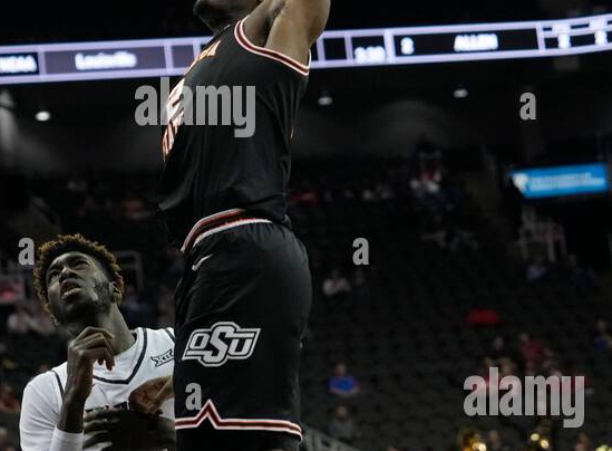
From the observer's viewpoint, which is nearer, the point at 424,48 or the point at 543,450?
the point at 543,450

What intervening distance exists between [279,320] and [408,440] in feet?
53.0

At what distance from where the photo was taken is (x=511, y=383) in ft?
65.4

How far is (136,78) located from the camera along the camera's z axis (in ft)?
85.6

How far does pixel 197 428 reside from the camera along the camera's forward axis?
152 inches

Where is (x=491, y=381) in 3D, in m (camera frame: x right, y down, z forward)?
(2.16, 1.82, 20.18)

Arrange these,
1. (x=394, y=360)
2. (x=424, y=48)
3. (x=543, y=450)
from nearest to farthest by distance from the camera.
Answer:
(x=543, y=450)
(x=394, y=360)
(x=424, y=48)

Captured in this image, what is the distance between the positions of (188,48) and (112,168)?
340 centimetres

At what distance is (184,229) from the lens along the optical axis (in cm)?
413

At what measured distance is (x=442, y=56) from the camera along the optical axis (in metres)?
26.4

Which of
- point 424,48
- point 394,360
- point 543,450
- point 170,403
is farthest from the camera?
point 424,48

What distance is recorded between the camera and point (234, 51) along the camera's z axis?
13.6ft

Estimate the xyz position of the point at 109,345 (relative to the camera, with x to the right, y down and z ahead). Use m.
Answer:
(-0.51, 0.31, 4.42)

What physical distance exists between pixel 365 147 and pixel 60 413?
2452cm

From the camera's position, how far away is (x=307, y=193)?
26.2 m

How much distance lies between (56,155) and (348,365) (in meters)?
8.10

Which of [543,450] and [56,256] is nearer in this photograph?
[56,256]

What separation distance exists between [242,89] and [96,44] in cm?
2191

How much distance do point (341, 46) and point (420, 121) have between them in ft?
10.3

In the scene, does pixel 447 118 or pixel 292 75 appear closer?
pixel 292 75

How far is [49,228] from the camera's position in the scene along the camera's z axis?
26006 millimetres

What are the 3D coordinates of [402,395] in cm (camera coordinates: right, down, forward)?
(117, 206, 2086)

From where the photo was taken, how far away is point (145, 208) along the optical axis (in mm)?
25717
